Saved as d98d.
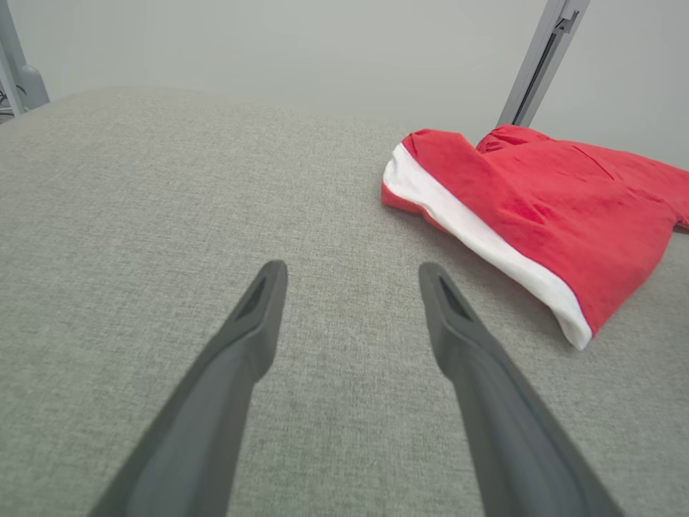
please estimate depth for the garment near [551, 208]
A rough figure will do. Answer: 21 cm
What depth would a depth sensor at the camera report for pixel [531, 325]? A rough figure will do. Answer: 19 cm
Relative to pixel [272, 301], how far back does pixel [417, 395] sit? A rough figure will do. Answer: 6 cm
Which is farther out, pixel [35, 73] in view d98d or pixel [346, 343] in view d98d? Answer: pixel [35, 73] in view d98d
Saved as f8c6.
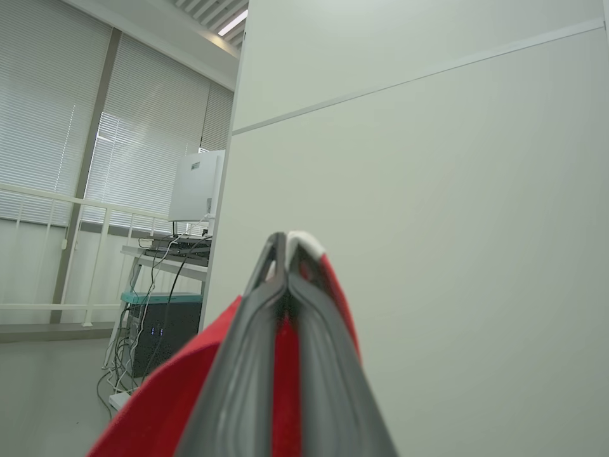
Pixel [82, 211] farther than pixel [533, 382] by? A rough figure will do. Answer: 174 cm
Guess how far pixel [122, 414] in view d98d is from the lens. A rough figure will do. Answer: 14 cm
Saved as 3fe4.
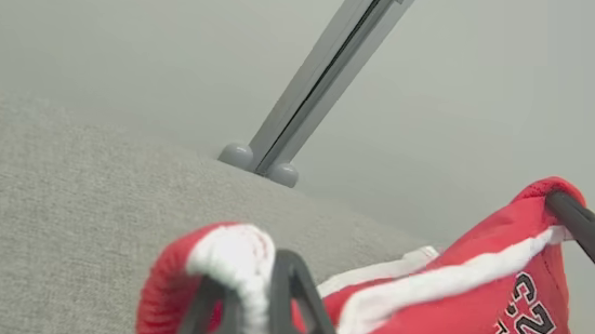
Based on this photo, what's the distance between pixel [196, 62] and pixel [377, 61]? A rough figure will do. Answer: 21 cm
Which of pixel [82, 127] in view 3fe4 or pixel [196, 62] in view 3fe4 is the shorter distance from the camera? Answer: pixel [82, 127] in view 3fe4
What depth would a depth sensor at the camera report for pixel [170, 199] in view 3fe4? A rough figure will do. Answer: 26 cm
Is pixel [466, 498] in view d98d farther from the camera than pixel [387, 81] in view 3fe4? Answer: nope
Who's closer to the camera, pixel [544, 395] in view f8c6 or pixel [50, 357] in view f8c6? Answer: pixel [544, 395] in view f8c6
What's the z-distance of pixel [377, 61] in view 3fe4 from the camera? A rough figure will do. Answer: 63 cm
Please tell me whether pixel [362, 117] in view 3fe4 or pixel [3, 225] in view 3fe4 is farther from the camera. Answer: pixel [362, 117] in view 3fe4
